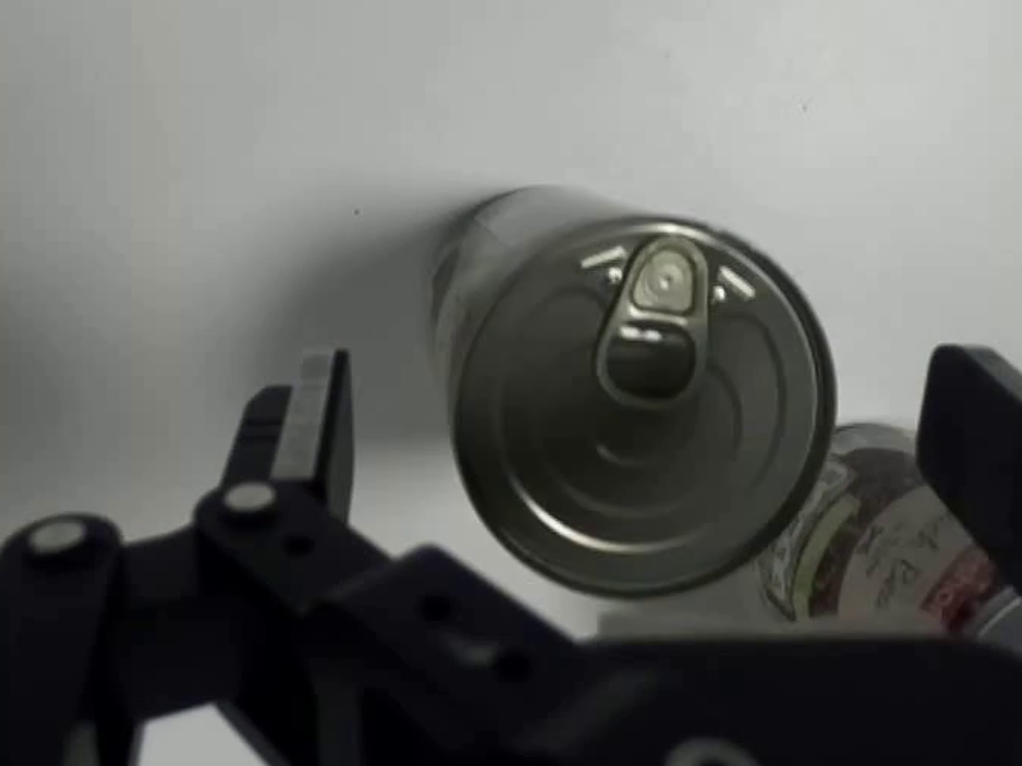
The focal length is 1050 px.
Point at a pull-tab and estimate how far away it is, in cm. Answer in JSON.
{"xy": [650, 340], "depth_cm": 15.0}
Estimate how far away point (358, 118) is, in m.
0.29
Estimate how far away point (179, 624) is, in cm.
10.9
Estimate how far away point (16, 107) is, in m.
0.29
